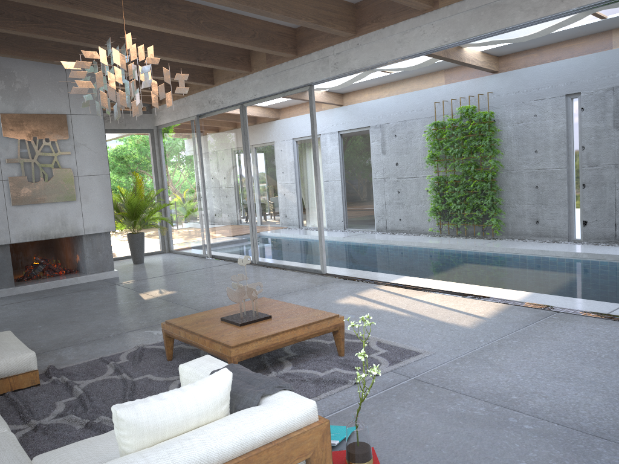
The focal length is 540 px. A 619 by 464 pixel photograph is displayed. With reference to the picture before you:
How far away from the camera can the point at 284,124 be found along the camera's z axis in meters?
8.20

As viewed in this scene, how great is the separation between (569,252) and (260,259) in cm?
492

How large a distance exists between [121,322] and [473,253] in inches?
232

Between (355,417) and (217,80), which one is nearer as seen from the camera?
(355,417)

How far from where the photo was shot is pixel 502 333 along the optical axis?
460cm

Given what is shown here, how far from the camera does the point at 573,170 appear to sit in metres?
9.06

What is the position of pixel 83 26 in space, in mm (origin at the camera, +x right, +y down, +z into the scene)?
(-2867, -2606, 6807)

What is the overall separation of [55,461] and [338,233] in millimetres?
10835

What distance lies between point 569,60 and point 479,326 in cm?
608

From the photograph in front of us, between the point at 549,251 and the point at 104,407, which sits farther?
the point at 549,251

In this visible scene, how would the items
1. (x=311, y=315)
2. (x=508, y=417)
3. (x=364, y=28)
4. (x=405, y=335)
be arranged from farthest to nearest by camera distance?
(x=364, y=28), (x=405, y=335), (x=311, y=315), (x=508, y=417)

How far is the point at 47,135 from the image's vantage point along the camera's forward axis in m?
8.19

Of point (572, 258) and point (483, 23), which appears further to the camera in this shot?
point (572, 258)

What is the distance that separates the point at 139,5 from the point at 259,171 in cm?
340

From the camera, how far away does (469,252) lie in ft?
30.4

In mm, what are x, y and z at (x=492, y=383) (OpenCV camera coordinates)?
(1220, 1011, 3564)

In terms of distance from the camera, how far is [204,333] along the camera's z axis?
3996mm

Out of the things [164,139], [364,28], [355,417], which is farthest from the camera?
[164,139]

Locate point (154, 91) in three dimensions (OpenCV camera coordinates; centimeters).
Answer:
(-103, -94, 357)

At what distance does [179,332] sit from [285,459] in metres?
2.24

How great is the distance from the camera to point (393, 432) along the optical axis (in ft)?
9.84

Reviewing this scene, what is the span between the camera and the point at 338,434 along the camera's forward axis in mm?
2913

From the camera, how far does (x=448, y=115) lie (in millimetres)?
10767
